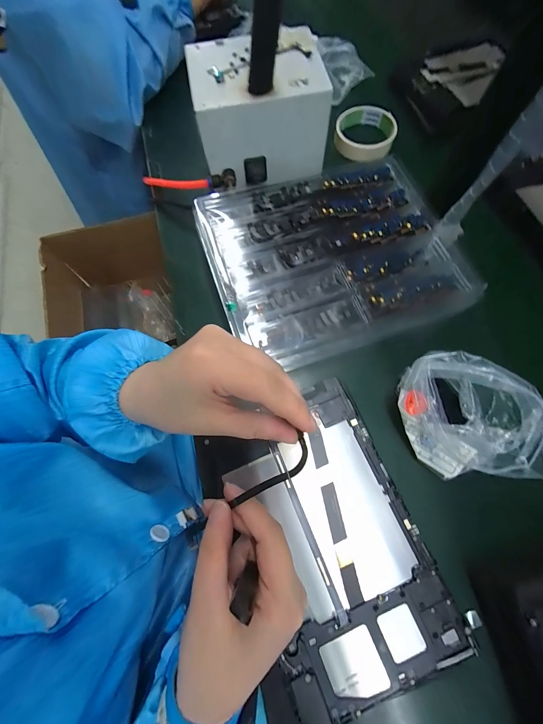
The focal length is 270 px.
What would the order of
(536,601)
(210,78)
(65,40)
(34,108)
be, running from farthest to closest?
(34,108)
(65,40)
(210,78)
(536,601)

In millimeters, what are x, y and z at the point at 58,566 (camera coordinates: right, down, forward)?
(-152, 145, 195)

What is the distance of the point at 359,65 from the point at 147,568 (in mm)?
711

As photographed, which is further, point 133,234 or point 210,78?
point 133,234

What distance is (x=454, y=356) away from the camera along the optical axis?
0.857 ft

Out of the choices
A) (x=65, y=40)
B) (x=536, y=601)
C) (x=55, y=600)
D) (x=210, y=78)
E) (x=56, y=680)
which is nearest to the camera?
(x=56, y=680)

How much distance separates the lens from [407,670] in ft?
0.70

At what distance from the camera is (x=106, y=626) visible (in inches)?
7.37

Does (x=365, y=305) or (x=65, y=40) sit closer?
(x=365, y=305)

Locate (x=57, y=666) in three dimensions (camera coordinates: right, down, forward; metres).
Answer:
(-0.123, 0.175, 0.158)

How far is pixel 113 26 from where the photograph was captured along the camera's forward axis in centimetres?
40.1

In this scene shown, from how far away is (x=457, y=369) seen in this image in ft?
0.84

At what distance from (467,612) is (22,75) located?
948mm

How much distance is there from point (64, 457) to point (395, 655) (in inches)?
12.37

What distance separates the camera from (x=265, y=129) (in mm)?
331

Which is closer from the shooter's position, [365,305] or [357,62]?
[365,305]

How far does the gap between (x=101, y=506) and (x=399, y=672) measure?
276 mm

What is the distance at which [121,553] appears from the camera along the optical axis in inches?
9.16

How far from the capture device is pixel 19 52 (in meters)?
0.43

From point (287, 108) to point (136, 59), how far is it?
0.32m

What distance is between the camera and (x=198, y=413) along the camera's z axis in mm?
160

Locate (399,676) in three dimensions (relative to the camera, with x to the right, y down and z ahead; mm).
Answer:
(98, 242, 213)

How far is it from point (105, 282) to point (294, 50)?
0.65 meters
